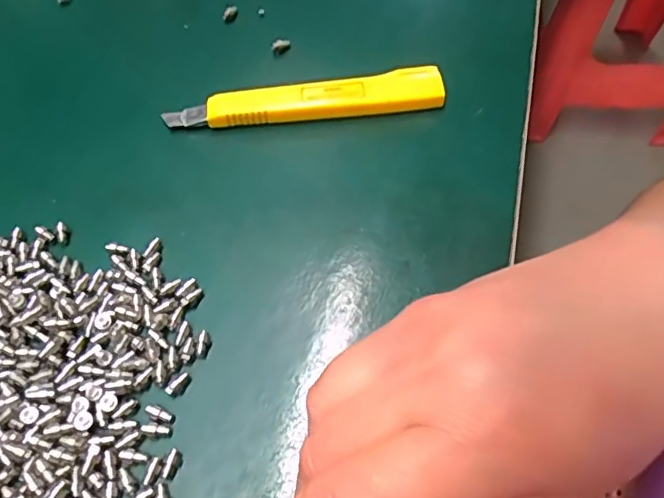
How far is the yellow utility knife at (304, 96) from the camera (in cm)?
27.8
